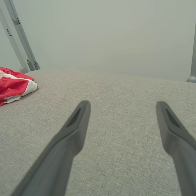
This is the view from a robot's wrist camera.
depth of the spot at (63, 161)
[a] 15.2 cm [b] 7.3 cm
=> b
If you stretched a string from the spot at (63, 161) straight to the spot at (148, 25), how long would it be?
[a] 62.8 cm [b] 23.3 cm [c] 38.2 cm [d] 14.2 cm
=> a
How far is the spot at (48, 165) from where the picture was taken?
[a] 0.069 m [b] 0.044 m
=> a
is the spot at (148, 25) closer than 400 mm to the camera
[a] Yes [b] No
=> b
